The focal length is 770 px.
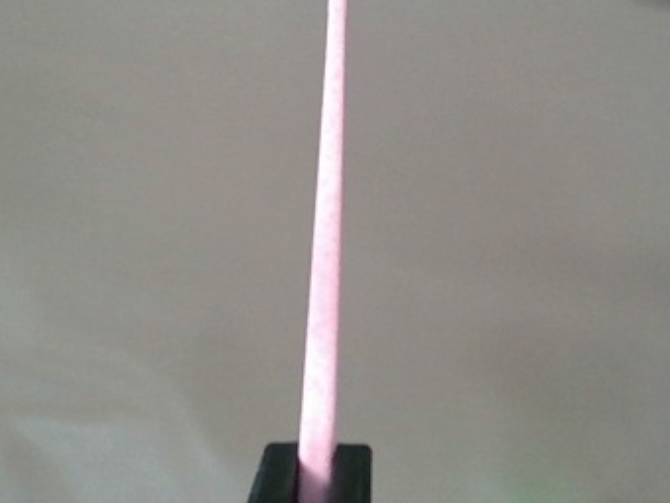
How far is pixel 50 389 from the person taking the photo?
0.807 meters

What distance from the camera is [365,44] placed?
1.991 ft

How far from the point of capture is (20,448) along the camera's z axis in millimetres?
847

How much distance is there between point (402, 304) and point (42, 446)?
1.429 ft

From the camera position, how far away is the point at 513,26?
57.6 cm

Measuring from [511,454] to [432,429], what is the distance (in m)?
0.076

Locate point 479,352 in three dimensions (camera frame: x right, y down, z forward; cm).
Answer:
(13.0, 8.9, 67.9)

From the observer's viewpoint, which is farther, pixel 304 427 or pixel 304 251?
pixel 304 251

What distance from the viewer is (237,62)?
0.638 m

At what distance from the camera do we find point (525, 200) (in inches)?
24.43

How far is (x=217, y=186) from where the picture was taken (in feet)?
2.239

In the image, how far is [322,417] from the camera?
0.517ft

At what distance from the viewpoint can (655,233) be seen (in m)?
0.605

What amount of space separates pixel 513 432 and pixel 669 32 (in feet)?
1.218

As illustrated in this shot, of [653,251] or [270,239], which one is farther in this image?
[270,239]

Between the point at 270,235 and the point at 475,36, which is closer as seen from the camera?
the point at 475,36

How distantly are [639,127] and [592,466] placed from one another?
313 mm

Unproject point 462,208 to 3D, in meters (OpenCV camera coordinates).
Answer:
(0.107, -0.037, 0.636)

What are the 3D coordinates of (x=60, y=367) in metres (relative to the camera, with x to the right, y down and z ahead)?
(-0.279, 0.118, 0.795)

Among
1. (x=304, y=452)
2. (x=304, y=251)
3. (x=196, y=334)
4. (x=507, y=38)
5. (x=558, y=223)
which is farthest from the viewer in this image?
(x=196, y=334)

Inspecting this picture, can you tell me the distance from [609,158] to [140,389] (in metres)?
0.499

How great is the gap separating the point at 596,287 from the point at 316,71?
294 mm

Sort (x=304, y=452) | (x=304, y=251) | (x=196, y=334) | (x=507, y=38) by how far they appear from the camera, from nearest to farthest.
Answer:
(x=304, y=452)
(x=507, y=38)
(x=304, y=251)
(x=196, y=334)
